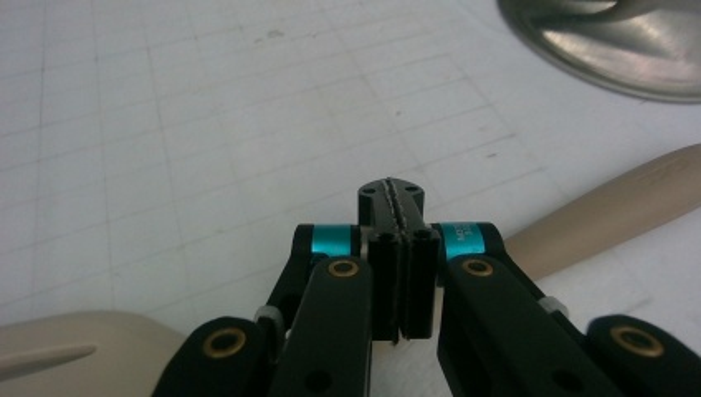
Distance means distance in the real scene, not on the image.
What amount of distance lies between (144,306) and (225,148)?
0.220 feet

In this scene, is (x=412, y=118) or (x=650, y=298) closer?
(x=650, y=298)

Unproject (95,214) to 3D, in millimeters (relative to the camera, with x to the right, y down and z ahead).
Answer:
(-94, 6, 132)

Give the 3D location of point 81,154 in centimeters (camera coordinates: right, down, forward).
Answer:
(-11.0, -1.8, 14.6)

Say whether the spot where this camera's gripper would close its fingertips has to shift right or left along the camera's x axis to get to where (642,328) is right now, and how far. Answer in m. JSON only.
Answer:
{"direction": "right", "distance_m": 0.033}

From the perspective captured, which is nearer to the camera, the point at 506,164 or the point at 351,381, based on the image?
the point at 351,381

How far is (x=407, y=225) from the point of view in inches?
2.97

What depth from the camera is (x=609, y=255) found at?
12.8cm

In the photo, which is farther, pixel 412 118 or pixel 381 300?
pixel 412 118

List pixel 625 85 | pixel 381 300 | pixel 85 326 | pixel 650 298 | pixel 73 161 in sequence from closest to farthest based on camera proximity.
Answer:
1. pixel 381 300
2. pixel 85 326
3. pixel 650 298
4. pixel 73 161
5. pixel 625 85

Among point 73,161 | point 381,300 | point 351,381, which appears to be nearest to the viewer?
point 351,381

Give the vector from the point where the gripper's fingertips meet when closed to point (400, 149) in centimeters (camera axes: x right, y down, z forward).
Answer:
(1.2, -2.7, 3.9)

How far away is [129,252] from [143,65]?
0.335 ft

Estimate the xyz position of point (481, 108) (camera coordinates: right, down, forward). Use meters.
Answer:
(0.061, -0.041, 0.166)

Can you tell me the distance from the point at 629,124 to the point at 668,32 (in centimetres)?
6.7

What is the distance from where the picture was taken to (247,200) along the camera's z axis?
0.447ft

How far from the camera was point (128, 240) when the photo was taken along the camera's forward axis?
126mm

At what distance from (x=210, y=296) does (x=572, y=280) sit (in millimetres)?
122

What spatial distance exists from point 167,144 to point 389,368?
122 millimetres

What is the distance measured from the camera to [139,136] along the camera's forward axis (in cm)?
15.2

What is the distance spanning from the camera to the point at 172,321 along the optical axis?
0.369 feet

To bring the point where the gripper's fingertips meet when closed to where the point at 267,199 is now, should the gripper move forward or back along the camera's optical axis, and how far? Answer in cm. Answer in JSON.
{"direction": "forward", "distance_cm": 2.4}

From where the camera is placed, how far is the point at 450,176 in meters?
0.14

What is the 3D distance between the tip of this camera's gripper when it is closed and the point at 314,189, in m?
0.04

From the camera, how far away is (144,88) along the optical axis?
0.548 feet

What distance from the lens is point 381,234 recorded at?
0.07 m

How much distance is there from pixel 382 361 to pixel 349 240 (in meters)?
0.05
